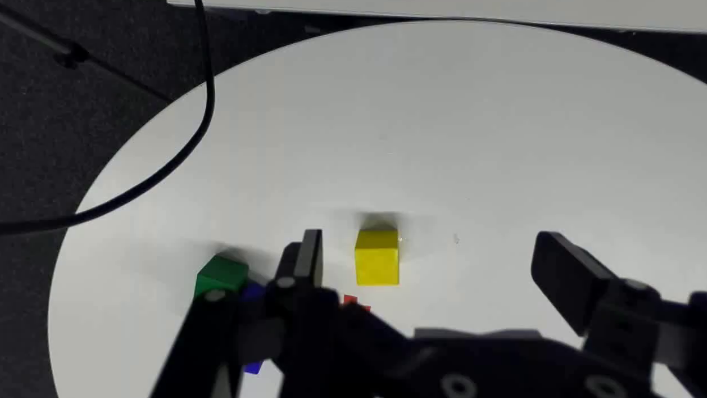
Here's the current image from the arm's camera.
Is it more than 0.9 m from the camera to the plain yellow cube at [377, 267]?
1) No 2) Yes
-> 1
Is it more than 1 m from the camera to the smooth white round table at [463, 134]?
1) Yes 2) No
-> 2
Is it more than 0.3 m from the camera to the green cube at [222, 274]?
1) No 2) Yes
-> 2
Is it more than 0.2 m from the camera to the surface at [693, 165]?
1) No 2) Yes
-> 2
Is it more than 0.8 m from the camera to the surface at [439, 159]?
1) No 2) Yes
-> 1
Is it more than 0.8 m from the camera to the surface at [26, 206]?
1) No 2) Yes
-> 2
